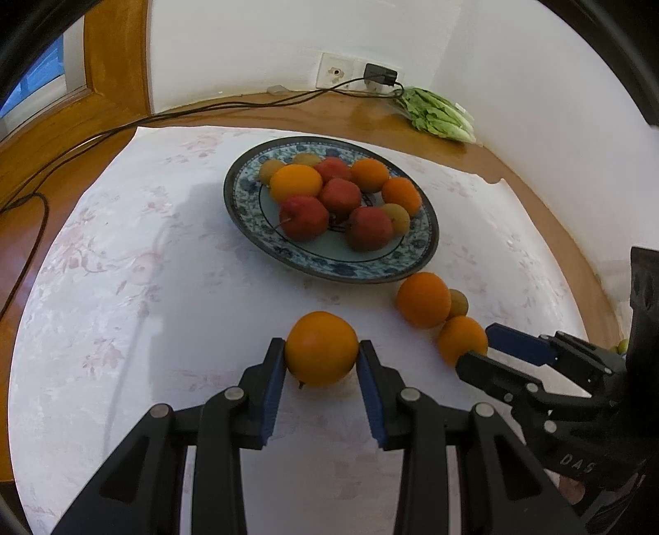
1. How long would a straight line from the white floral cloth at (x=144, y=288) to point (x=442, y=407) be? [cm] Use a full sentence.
The 3D distance between the white floral cloth at (x=144, y=288) and point (x=442, y=407) comes to 17 cm.
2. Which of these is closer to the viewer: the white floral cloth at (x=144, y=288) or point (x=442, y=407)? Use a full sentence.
Comparing the white floral cloth at (x=144, y=288) and point (x=442, y=407), the smaller distance from the camera belongs to point (x=442, y=407).
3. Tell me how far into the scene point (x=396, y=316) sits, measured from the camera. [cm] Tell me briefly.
The range from the camera to point (x=396, y=316) is 16 cm.
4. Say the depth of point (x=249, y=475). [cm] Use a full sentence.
The estimated depth of point (x=249, y=475) from the camera is 9 cm.
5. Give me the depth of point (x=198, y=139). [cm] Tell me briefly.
In camera coordinates, point (x=198, y=139) has a depth of 23 cm.
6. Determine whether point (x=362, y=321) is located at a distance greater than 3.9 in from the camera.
Yes
